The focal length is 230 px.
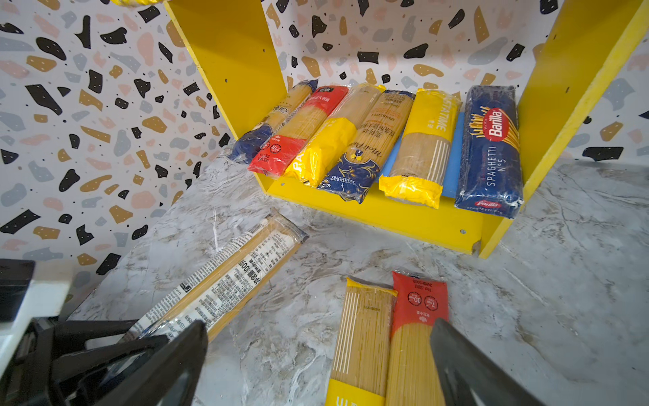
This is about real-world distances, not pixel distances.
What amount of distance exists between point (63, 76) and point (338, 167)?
0.63 m

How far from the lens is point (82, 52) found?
50.7 centimetres

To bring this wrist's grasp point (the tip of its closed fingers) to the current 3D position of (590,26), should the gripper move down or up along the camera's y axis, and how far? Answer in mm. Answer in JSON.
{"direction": "up", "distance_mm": 204}

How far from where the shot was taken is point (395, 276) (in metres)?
0.40

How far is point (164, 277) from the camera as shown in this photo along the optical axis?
1.705 ft

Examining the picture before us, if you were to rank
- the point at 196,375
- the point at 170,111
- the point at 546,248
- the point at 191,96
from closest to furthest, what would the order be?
the point at 196,375
the point at 546,248
the point at 170,111
the point at 191,96

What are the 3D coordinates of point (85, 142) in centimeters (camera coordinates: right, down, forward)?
(-55.4, -13.0, 53.7)

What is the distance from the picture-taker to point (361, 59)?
1.841ft

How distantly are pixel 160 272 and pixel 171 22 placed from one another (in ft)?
2.11

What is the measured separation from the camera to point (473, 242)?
415mm

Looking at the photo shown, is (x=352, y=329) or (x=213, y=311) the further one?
(x=352, y=329)

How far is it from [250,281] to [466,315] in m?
0.34

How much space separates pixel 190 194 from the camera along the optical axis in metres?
0.68

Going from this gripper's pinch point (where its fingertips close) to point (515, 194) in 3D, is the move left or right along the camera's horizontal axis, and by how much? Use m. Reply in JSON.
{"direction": "right", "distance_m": 0.230}

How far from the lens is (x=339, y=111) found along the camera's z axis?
466 millimetres

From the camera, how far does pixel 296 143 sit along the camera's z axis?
1.425 ft

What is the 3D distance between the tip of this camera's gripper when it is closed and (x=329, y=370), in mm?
323

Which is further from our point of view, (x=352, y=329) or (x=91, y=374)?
(x=352, y=329)

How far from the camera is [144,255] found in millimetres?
572

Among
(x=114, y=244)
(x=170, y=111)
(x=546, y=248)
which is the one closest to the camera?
(x=546, y=248)

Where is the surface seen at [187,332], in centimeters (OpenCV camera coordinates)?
(-4.8, 4.4, 8.2)

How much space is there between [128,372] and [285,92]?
0.57 m

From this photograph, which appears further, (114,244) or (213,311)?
(114,244)

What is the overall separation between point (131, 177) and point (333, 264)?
60.4 cm

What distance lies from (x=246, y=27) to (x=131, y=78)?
373 mm

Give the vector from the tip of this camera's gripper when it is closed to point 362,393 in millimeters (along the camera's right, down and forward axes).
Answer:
(59, 189, 208)

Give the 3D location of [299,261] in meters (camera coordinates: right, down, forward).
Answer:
(-0.043, 0.117, 0.476)
